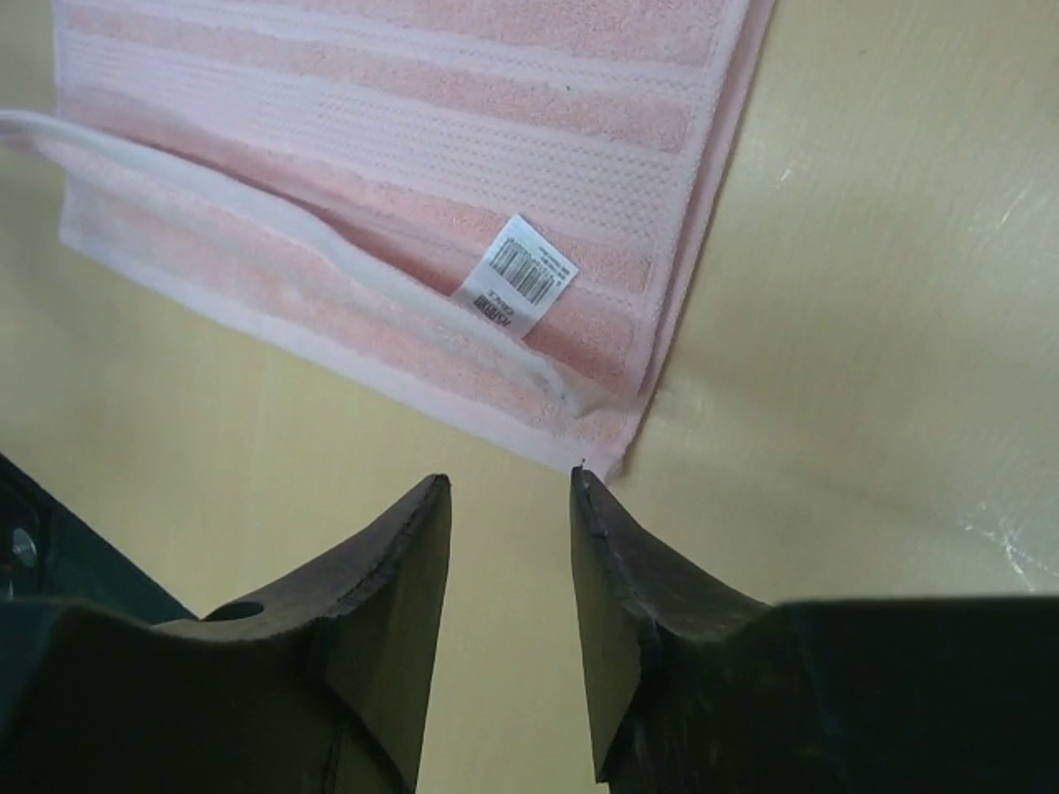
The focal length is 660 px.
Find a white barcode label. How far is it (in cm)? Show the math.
Position in the image: (518, 278)
Edge pixels: (488, 320), (547, 241)
Apparent size = √((547 − 488)² + (320 − 241)²) = 99 px
Real size ≈ 3.6 cm
Depth = focal length × real size ÷ apparent size = 660 × 3.6 ÷ 99 = 24.0 cm
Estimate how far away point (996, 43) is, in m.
0.15
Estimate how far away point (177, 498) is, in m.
0.37
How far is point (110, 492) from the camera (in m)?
0.41
